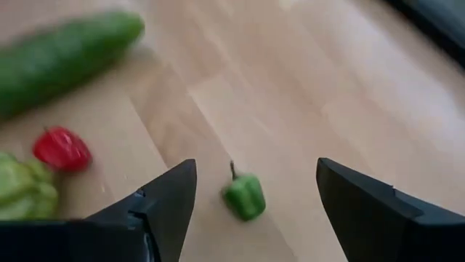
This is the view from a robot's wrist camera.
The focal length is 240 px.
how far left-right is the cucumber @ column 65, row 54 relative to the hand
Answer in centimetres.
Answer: 14.5 centimetres left
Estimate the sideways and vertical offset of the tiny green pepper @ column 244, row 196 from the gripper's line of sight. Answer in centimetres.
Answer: 0.1 centimetres left; 5.1 centimetres down
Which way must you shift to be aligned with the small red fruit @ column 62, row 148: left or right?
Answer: Left
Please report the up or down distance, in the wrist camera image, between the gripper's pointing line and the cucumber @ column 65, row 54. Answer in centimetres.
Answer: 4.8 centimetres up
